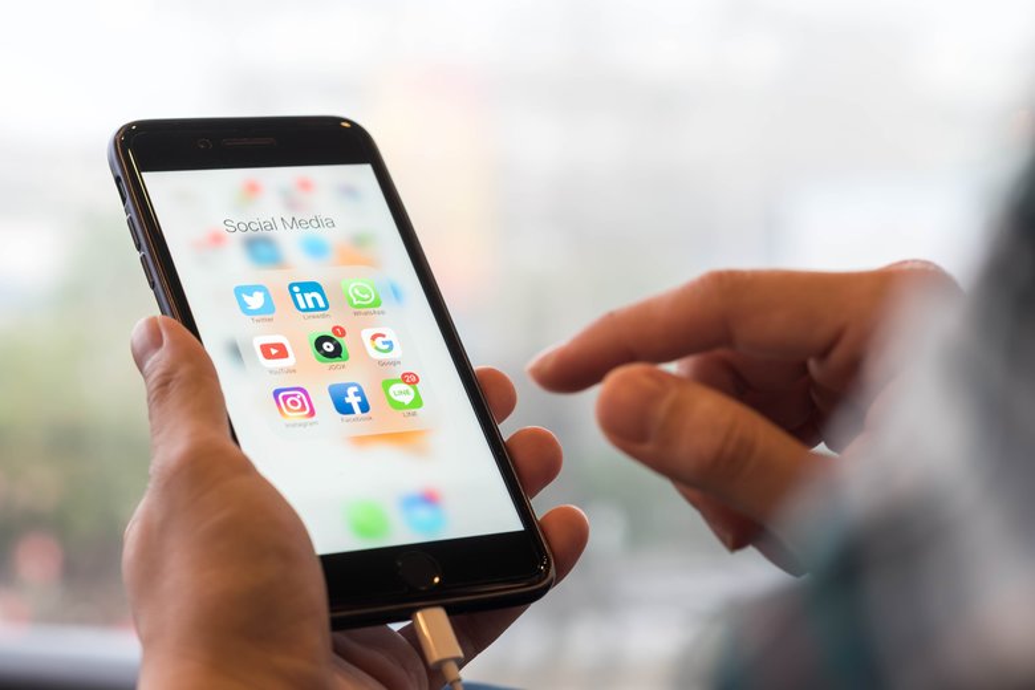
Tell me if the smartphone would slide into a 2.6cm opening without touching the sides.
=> No
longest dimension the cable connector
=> About 2.0cm
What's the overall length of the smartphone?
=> About 14.8cm
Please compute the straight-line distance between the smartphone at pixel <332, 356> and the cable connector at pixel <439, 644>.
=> About 8.8cm
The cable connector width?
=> About 0.8cm
